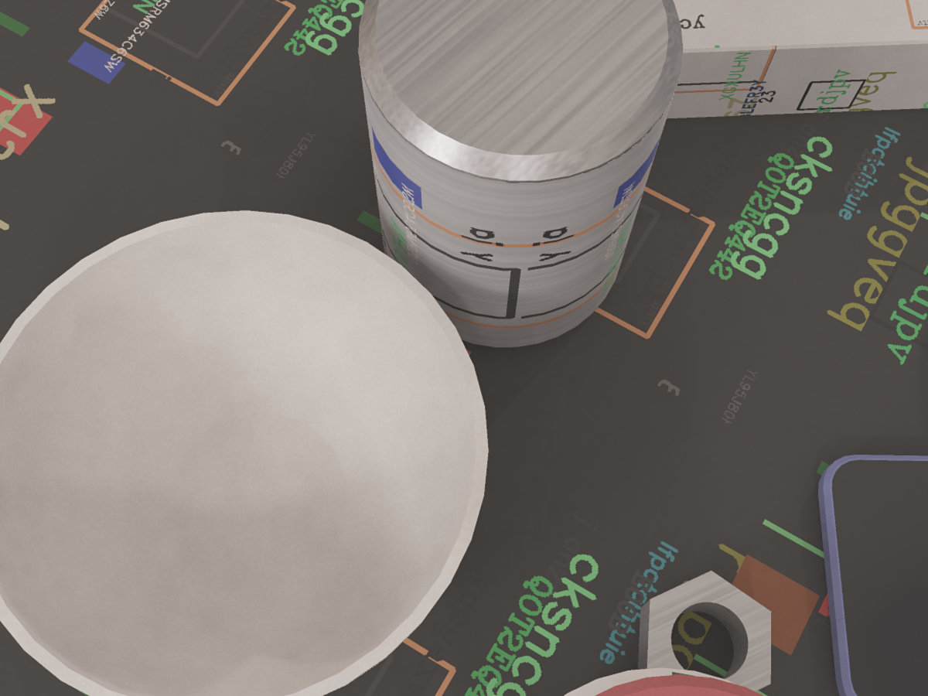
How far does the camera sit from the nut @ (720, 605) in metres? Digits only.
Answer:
0.310
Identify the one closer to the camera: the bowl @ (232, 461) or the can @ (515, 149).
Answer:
can
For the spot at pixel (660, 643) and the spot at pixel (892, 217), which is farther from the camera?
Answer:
spot at pixel (892, 217)
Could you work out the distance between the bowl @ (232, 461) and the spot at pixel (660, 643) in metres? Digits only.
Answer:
0.130
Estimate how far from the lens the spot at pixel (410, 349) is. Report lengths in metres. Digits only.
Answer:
0.319
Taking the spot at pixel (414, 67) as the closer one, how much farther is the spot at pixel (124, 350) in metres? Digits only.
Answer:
0.068
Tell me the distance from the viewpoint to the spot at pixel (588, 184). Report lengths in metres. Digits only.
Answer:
0.261
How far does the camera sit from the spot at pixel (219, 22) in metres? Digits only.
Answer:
0.394
